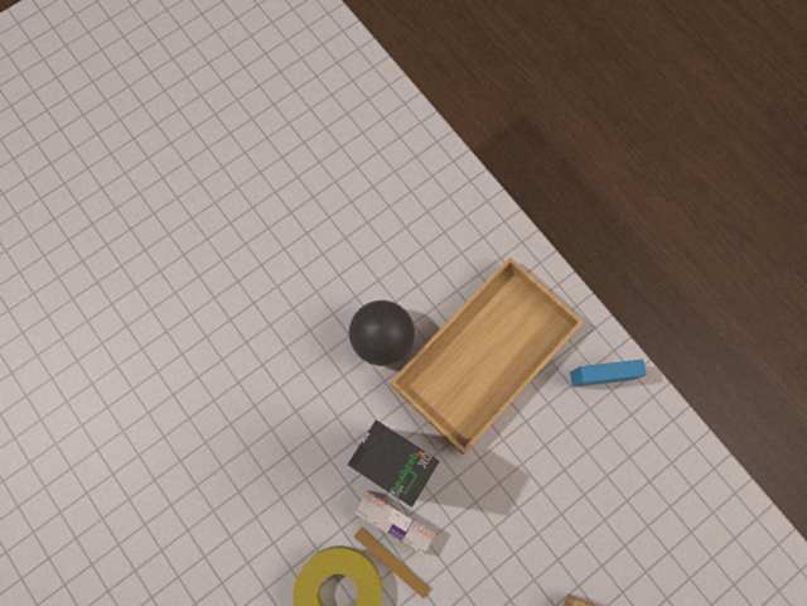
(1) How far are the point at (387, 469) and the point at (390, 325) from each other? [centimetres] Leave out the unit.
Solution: 12.8
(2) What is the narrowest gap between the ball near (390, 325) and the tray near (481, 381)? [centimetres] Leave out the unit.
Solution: 0.6
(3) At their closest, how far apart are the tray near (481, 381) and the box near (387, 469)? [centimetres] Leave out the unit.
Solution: 2.2
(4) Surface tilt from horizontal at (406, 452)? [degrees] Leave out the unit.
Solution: 0
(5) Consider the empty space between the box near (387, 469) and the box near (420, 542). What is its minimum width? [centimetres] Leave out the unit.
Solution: 1.2
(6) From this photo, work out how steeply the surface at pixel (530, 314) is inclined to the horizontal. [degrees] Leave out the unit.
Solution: 0
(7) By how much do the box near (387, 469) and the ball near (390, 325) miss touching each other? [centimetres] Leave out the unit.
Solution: 5.1
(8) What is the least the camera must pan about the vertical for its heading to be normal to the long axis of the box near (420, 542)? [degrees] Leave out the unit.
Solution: 31
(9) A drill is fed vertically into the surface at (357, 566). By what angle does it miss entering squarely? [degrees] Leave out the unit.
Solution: 0
